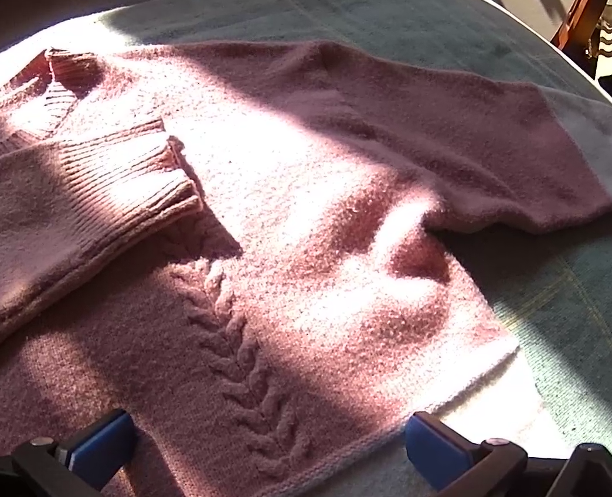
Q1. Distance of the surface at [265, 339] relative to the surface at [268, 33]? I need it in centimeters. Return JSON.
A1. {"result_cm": 23.4}

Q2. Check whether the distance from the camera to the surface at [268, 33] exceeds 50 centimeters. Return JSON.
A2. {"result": false}

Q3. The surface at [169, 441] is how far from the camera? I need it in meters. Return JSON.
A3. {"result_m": 0.132}

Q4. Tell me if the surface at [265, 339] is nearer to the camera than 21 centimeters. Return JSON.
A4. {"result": true}

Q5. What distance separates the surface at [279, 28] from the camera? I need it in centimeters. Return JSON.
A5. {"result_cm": 29.7}

